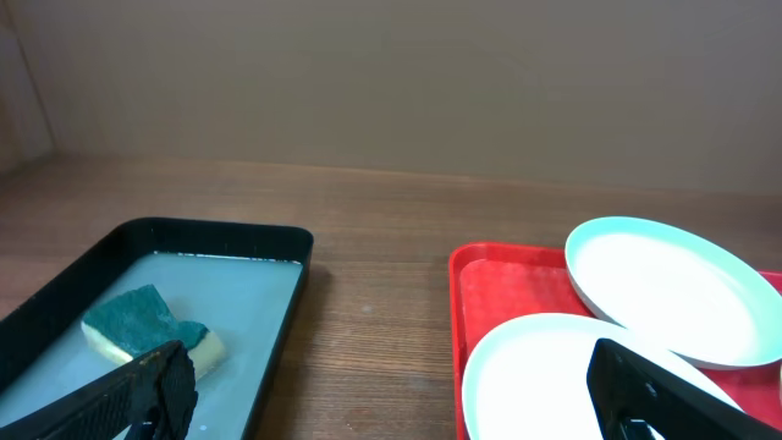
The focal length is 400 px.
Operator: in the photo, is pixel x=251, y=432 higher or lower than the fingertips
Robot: Pixel x=251, y=432 is lower in the photo.
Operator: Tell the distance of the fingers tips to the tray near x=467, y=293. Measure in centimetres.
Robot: About 28.8 centimetres straight-line.
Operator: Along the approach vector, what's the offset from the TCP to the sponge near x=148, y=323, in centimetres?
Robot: Looks like 15.1 centimetres.
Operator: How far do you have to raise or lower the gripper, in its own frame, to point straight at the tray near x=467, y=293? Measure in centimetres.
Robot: The up/down move of the end effector in its own frame that lines it up with the tray near x=467, y=293 is 15.3 centimetres down.
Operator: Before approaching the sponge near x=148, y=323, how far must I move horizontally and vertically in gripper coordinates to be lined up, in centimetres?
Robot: Move the gripper 17.4 centimetres left and 11.9 centimetres down.
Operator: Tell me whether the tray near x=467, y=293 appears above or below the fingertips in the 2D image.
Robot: In the 2D image, the tray near x=467, y=293 is above the fingertips.
